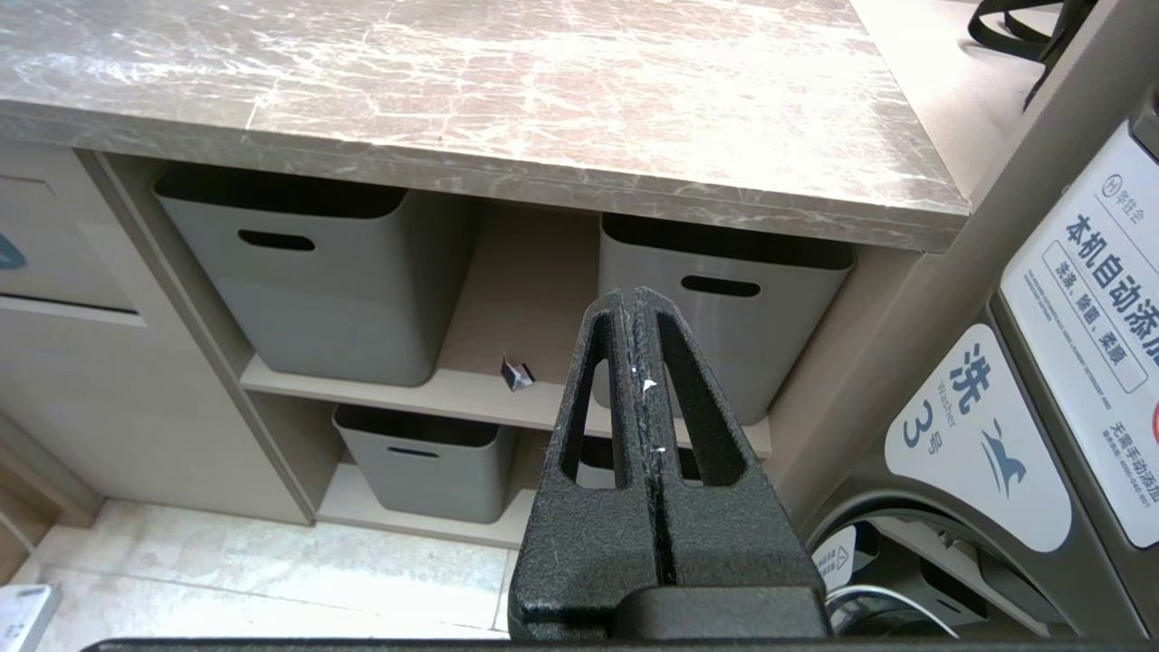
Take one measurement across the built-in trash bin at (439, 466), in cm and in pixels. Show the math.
Real size ≈ 25.0 cm
Edges: (352, 455), (507, 476)
Size in pixels = √((507 − 352)² + (476 − 455)²) = 156 px
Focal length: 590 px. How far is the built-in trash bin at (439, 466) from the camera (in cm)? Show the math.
Depth = focal length × real size ÷ size in pixels = 590 × 25.0 ÷ 156 = 94.6 cm
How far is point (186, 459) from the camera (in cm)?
94.3
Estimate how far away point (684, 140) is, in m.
0.461
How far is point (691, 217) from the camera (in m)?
0.448
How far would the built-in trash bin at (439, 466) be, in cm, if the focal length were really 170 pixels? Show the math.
Depth = focal length × real size ÷ size in pixels = 170 × 25.0 ÷ 156 = 27.2 cm
